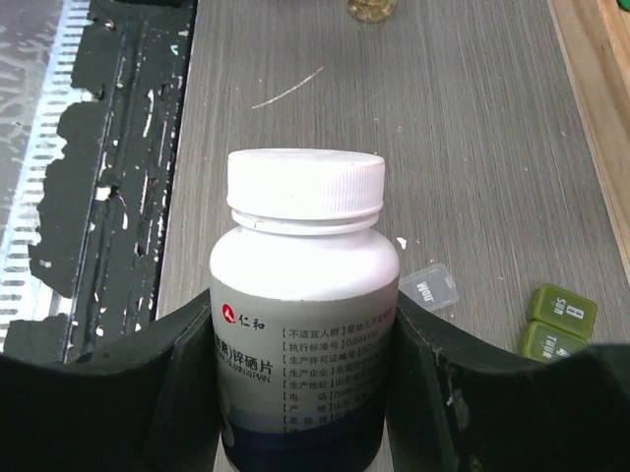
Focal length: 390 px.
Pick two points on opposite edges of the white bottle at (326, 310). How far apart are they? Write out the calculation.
Actual size ≈ 4.7 cm
Endpoints: (212, 310), (395, 310)
Size in pixels = 395 - 212 = 183 px
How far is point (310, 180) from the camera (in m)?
0.083
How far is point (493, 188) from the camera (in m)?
0.326
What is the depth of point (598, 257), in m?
0.308
